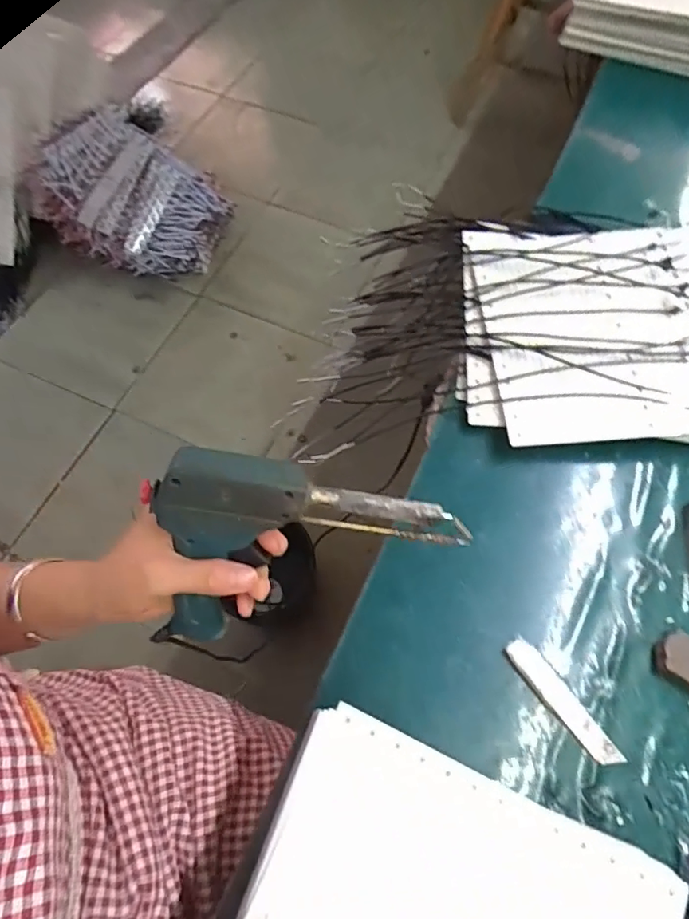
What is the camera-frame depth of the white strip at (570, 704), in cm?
40.1
